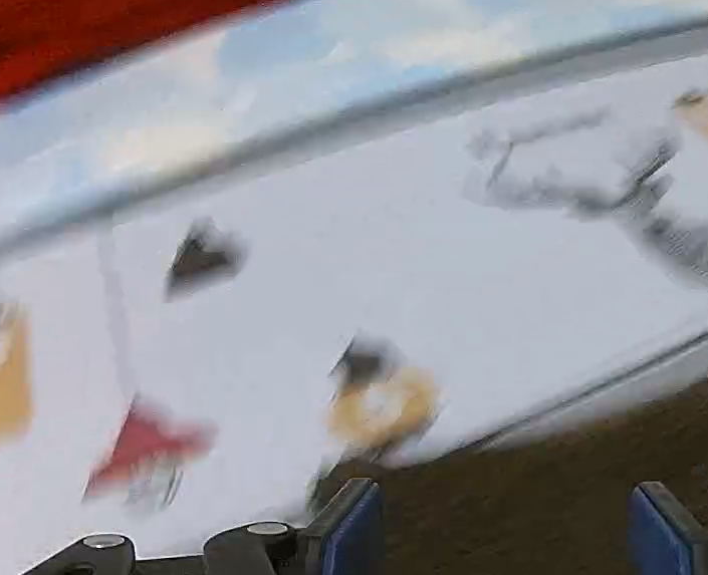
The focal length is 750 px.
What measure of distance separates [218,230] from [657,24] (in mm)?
539

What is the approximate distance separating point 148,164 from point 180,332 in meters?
0.223

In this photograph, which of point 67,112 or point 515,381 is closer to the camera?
point 515,381

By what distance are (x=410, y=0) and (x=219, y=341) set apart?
1.877ft

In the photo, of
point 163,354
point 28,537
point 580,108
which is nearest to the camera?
point 28,537

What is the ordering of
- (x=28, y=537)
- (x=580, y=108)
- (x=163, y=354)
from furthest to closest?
(x=580, y=108)
(x=163, y=354)
(x=28, y=537)

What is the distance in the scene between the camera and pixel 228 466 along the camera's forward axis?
1.305 ft

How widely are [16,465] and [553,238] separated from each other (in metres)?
0.388

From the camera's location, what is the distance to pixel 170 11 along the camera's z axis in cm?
83.9

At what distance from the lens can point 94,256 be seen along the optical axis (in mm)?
568

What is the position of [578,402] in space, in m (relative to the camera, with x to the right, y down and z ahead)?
(0.123, 0.064, 0.392)

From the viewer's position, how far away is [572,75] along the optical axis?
69.1 centimetres

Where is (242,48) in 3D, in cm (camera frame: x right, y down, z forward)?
(-13.5, -27.0, 81.8)

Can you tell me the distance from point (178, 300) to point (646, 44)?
0.561m

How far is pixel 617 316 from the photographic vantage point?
1.434ft

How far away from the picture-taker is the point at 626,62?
0.703 metres

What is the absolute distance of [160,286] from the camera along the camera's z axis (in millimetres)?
527

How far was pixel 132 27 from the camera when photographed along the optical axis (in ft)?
2.729

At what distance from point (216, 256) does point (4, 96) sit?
1.539ft

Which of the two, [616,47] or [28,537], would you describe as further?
[616,47]

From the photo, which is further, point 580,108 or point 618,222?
point 580,108

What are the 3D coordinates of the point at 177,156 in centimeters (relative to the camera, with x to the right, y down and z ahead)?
(-16.1, -11.6, 64.8)

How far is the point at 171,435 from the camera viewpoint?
1.381 feet
